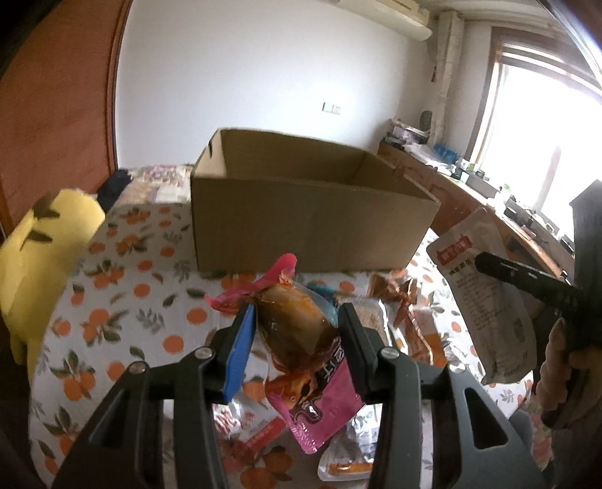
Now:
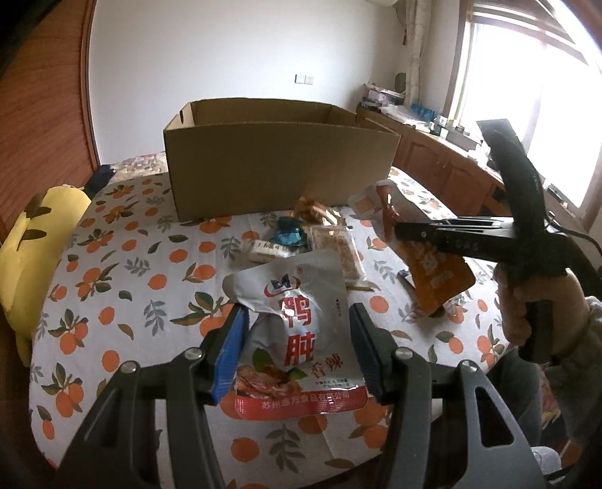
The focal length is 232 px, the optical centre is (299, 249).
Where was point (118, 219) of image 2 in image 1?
[131, 252]
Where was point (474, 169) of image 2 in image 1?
[492, 218]
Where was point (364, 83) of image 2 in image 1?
[389, 118]
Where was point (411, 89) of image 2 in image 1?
[436, 129]
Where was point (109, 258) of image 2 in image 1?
[119, 302]
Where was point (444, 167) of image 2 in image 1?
[461, 213]
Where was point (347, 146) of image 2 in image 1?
[388, 214]
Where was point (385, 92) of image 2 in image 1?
[410, 129]
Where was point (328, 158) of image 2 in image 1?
[367, 225]
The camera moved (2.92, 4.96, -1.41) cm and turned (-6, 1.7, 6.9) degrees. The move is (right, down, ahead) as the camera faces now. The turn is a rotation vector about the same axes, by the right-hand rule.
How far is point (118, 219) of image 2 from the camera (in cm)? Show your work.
In image 1: (131, 252)
Lens distortion: too large to triangulate
Estimated depth ≈ 25.6 cm
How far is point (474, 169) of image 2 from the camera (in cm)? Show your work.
In image 1: (492, 218)
Lens distortion: too large to triangulate
Estimated depth ≈ 102.0 cm
